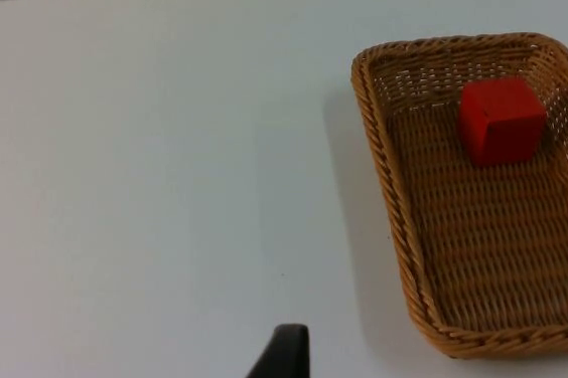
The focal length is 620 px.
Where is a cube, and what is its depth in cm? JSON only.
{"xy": [500, 120], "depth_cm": 47.3}
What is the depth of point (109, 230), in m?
0.496
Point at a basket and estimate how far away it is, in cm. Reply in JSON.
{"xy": [387, 174], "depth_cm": 44.6}
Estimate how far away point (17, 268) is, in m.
0.474
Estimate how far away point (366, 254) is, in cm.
47.5
